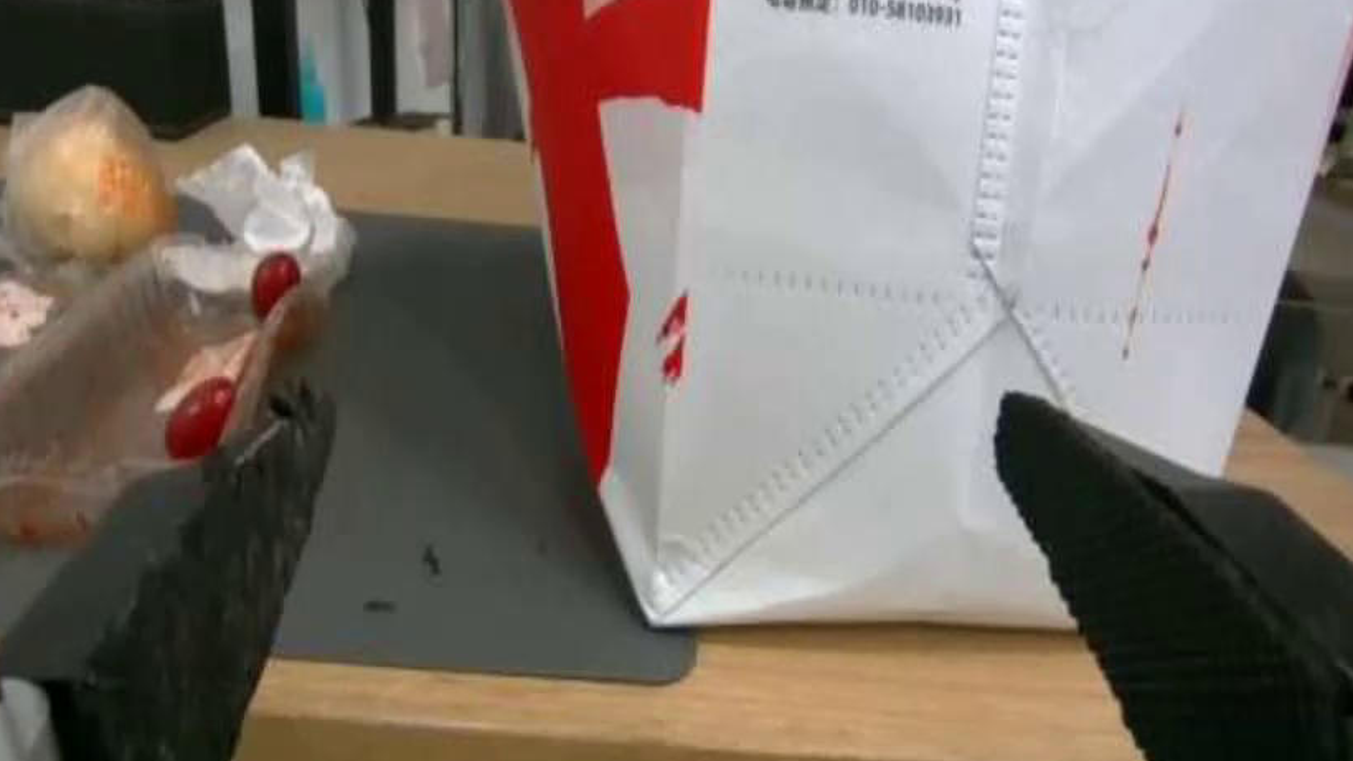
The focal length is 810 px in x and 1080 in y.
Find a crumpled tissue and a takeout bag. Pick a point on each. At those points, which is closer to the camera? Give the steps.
Crumpled tissue: at (261, 203), depth ≈ 50.3 cm
Takeout bag: at (949, 203), depth ≈ 24.7 cm
Comparison: 24.7 < 50.3
Closer to the camera: takeout bag
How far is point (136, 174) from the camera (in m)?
0.483
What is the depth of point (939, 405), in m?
0.263
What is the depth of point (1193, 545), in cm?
8.4
